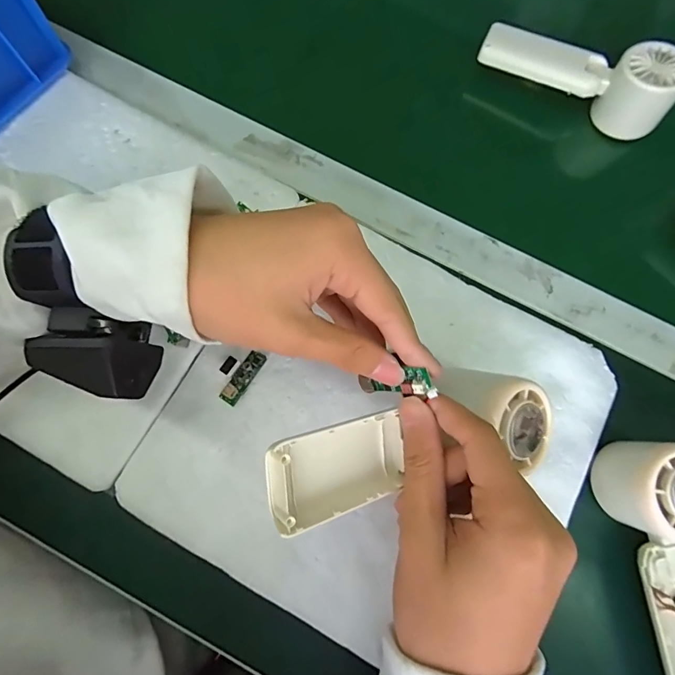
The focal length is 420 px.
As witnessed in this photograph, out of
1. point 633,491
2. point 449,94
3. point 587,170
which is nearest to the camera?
point 633,491

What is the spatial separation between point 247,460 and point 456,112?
46.0 centimetres

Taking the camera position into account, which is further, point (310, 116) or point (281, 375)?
point (310, 116)

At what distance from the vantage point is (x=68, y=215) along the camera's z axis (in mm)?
165

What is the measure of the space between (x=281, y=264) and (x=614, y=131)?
36.8 centimetres

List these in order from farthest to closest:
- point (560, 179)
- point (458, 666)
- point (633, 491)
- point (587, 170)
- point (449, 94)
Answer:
point (560, 179)
point (449, 94)
point (587, 170)
point (633, 491)
point (458, 666)

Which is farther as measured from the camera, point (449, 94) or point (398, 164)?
point (398, 164)

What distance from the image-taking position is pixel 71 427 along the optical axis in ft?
0.91

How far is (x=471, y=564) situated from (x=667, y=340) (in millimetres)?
270

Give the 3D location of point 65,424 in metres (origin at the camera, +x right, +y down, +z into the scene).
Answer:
(-0.177, 0.056, 0.277)

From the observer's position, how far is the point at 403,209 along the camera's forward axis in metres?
0.34

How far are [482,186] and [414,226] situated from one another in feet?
1.02

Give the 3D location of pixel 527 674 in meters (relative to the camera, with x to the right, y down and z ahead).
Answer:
(0.077, 0.136, 0.178)

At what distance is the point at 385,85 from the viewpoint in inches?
17.98

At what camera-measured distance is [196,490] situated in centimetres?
27.7

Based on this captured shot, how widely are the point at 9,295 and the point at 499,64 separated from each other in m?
0.40

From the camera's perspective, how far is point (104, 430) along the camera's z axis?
0.910 feet

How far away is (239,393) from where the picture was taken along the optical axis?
28.4cm

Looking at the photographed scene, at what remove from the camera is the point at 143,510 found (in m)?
0.27

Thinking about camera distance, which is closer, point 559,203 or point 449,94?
point 449,94

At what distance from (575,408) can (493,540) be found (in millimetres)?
169

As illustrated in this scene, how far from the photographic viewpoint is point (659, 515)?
0.821ft

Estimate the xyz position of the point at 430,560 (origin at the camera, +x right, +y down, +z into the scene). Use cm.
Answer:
(4.0, 9.6, 18.7)
